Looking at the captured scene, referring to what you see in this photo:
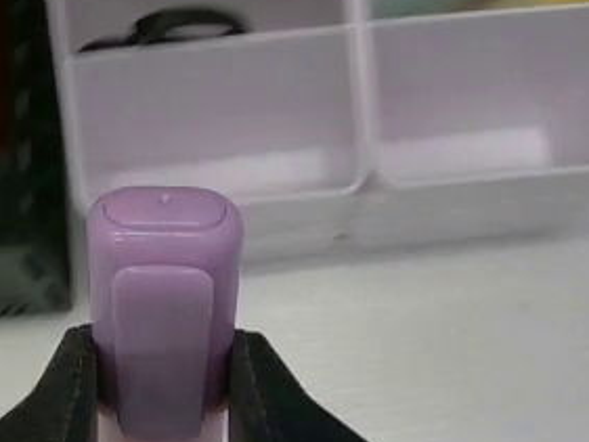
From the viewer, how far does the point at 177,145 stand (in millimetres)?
322

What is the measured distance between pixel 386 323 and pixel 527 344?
0.054 metres

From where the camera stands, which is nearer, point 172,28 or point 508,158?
point 172,28

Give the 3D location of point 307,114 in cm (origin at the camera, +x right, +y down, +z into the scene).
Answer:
(0.4, -4.0, 31.2)

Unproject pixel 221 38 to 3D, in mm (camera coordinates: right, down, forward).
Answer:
(-24, -58, 261)

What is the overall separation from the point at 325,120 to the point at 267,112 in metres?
0.026

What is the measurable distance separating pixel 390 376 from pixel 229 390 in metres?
0.191

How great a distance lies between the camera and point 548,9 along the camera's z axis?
0.274 meters

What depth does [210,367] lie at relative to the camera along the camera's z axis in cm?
13.8

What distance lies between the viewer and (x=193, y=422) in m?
0.148

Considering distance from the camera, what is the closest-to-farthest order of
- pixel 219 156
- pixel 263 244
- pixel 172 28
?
1. pixel 172 28
2. pixel 263 244
3. pixel 219 156

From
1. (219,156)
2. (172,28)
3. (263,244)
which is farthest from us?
(219,156)

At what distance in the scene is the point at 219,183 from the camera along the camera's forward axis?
1.113 ft

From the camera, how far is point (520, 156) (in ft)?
1.160

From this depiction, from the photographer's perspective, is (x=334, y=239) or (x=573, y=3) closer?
(x=573, y=3)

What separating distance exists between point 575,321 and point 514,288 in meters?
0.026

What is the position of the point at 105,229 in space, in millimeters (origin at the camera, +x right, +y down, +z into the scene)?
(-30, 1, 127)

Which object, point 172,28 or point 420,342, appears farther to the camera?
point 420,342

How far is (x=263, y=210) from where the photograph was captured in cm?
27.3

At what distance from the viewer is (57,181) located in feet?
1.001

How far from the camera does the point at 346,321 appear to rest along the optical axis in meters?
0.328

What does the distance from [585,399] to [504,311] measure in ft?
0.141

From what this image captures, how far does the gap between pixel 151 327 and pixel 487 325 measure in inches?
8.81
